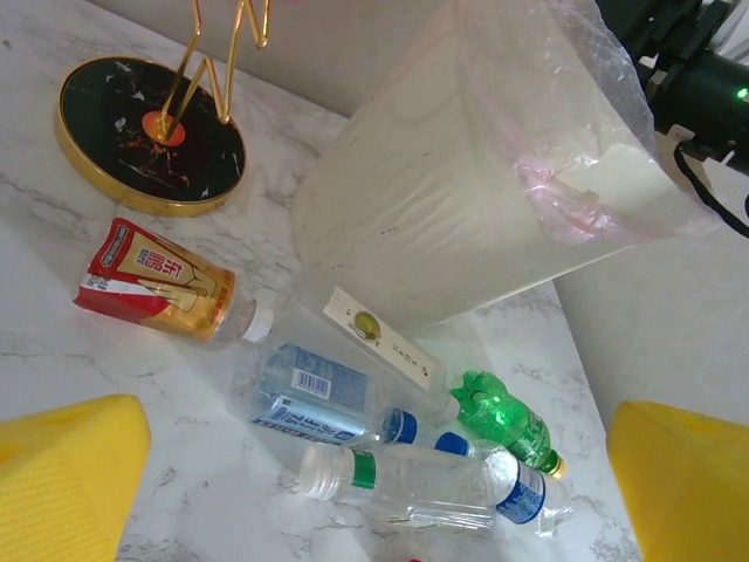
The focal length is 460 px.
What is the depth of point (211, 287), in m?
0.320
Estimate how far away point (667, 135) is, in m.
0.318
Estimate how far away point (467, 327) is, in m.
0.588
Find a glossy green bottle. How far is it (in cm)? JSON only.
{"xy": [493, 412], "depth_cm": 46.9}
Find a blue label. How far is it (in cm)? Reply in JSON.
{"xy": [521, 506], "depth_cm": 43.9}
